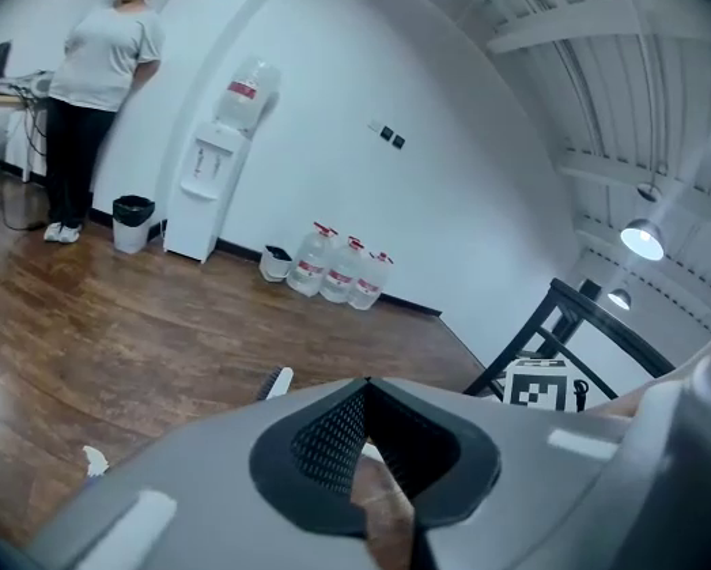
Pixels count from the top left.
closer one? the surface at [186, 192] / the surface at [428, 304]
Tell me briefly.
Going with the surface at [186, 192].
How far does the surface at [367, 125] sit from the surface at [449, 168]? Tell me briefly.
They're about 0.86 metres apart.
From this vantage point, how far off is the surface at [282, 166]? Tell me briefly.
About 1.28 metres from the camera.
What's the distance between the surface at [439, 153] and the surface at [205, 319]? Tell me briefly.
About 2.10 metres, straight-line.
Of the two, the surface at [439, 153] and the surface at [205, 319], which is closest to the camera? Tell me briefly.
Looks like the surface at [205, 319].
